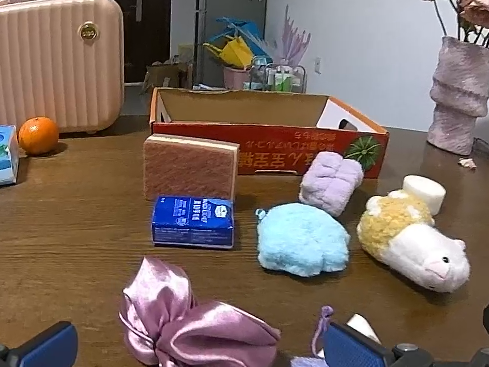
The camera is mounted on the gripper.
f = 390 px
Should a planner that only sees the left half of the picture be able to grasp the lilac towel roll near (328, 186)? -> No.
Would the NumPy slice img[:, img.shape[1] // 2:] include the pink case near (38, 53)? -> No.
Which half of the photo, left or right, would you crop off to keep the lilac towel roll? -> Left.
